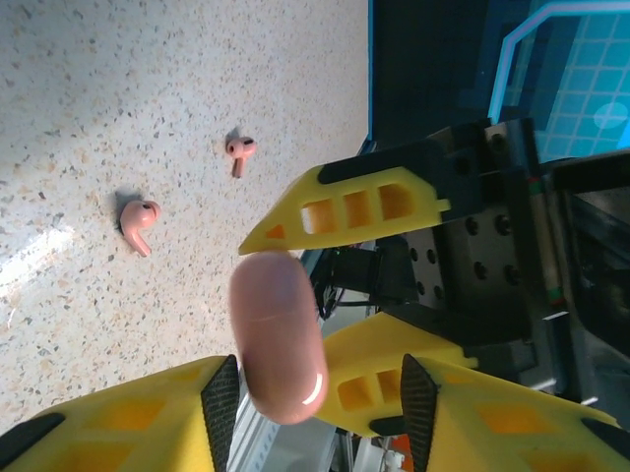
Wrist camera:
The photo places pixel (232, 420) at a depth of 8.8 cm.
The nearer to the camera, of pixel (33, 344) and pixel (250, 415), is pixel (33, 344).
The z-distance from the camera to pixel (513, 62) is 60.1 cm.
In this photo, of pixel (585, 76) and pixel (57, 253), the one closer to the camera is pixel (57, 253).
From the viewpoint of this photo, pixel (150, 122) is 20.5 cm away.
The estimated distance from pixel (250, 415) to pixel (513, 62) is 63.2 cm.
